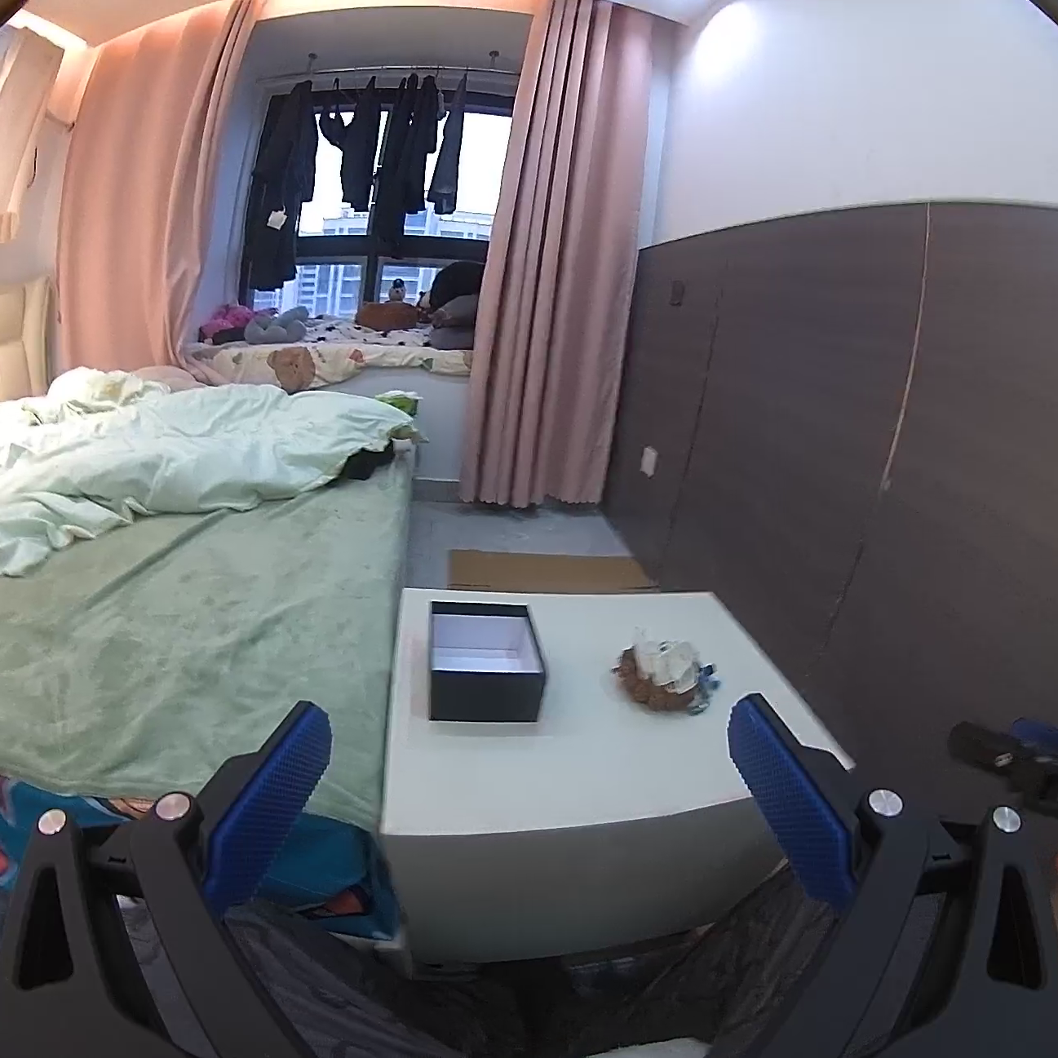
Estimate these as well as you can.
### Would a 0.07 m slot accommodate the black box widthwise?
No

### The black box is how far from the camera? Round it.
The picture puts the black box at a depth of 0.44 m.

